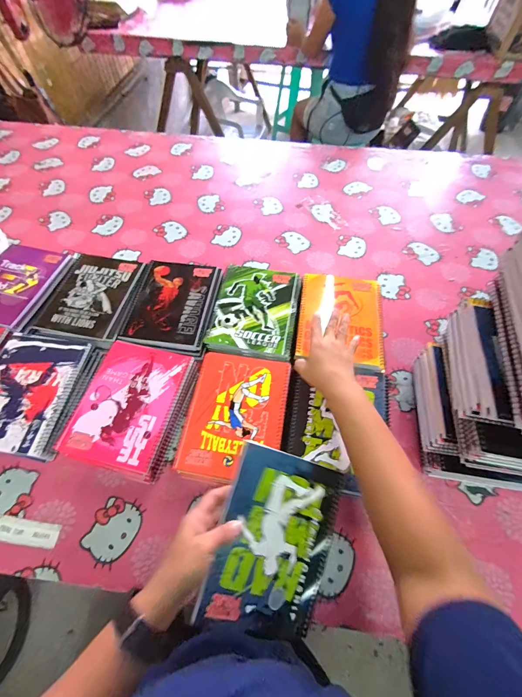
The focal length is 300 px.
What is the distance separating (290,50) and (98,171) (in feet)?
4.062

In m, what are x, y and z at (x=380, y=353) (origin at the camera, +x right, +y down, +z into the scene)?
(0.217, 0.010, 0.544)

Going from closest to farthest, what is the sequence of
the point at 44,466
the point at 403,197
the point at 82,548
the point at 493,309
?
1. the point at 493,309
2. the point at 82,548
3. the point at 44,466
4. the point at 403,197

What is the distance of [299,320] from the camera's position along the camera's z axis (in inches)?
22.47

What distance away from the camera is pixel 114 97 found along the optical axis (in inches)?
79.12

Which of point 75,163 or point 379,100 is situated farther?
point 379,100

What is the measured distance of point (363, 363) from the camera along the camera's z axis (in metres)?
0.531

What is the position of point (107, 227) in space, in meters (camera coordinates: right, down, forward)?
(-0.405, -0.319, 0.789)

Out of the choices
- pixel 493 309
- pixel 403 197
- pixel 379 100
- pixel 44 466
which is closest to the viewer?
pixel 493 309

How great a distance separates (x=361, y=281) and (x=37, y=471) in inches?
27.02

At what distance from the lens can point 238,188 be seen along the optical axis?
2.898 ft

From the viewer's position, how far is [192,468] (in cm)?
44.3

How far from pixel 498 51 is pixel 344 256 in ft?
5.219

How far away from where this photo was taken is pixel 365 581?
42.7 cm

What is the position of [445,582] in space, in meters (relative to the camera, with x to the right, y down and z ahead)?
(0.159, 0.203, 0.259)

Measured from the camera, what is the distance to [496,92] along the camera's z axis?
1.600 meters

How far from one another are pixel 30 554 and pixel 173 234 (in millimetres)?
699

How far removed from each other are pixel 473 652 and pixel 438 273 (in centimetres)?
69.7

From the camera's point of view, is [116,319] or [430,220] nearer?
[116,319]

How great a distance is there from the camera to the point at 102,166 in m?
0.941

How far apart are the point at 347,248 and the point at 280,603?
708mm

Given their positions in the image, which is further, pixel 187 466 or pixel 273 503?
pixel 187 466

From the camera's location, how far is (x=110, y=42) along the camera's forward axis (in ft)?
5.773
